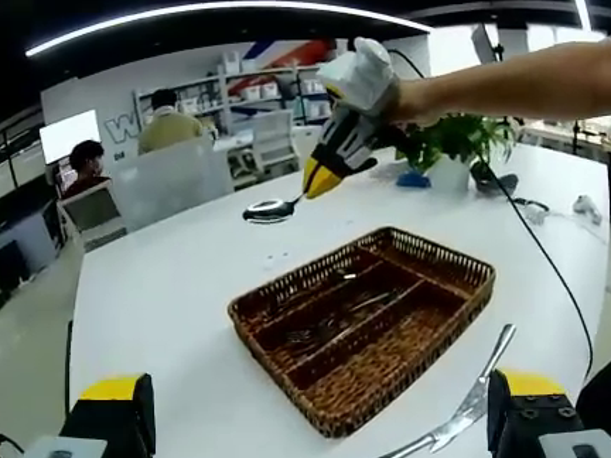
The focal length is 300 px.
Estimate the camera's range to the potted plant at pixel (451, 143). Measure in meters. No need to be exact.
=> 0.73
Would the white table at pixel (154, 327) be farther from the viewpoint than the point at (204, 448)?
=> Yes.
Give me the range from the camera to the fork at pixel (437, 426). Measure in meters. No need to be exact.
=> 0.24
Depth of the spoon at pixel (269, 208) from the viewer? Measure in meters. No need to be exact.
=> 0.35
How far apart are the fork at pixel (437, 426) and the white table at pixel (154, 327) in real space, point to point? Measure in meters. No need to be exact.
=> 0.47
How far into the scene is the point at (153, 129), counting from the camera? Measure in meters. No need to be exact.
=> 1.96
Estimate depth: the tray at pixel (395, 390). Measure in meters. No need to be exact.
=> 0.28
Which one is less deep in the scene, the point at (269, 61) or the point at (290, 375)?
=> point at (290, 375)
